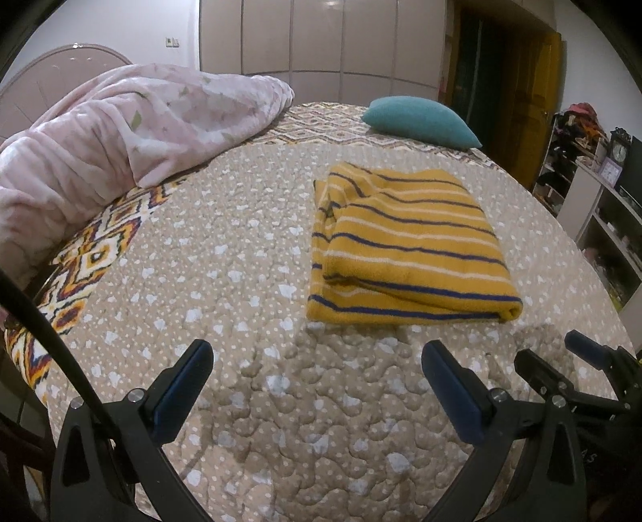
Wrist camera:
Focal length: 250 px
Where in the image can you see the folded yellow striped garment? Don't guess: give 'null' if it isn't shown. (401, 249)
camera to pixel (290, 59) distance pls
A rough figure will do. 59 in
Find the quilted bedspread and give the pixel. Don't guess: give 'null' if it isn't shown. (249, 249)
